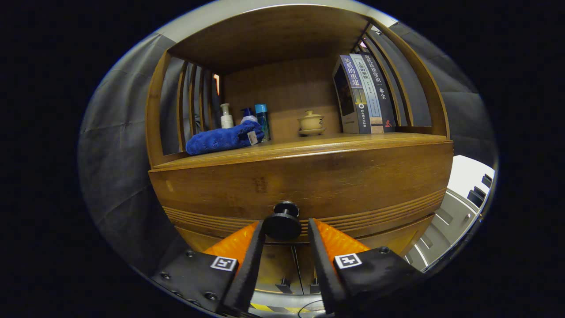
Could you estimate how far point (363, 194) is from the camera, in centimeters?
Around 15 cm.
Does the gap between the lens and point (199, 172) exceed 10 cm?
Yep.
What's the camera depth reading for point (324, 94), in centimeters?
Roughly 49 cm from the viewpoint.
